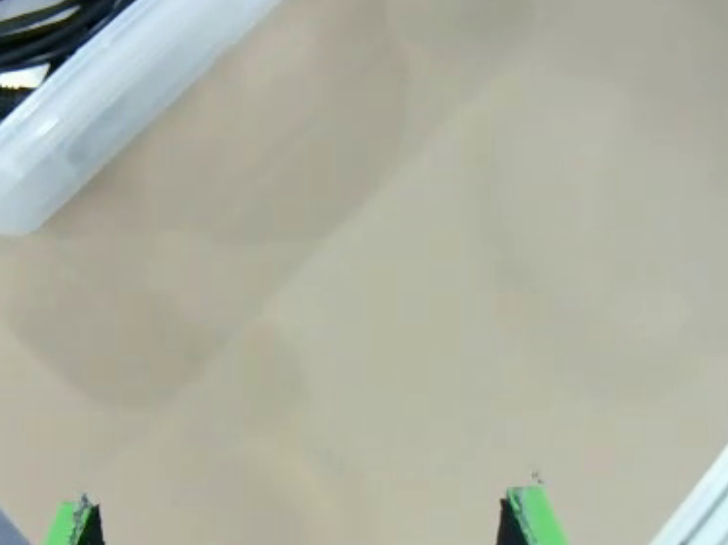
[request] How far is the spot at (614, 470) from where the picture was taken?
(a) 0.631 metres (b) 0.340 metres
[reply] (b)
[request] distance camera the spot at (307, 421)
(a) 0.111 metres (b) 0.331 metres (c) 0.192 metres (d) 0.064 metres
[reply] (b)
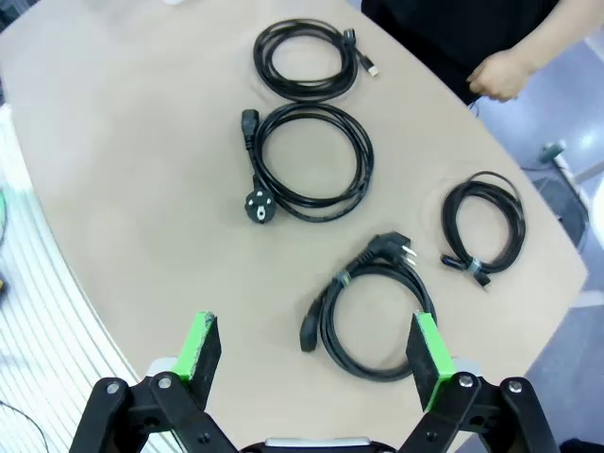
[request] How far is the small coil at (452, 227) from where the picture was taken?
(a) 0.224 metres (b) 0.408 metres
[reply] (b)
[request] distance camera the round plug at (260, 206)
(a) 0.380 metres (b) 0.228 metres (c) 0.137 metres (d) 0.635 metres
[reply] (a)
